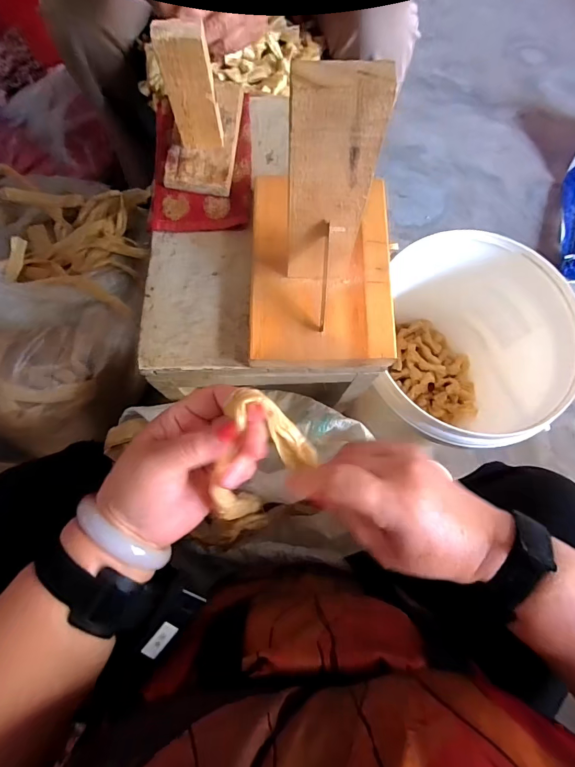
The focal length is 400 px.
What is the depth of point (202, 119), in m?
0.36
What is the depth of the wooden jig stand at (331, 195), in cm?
30.4
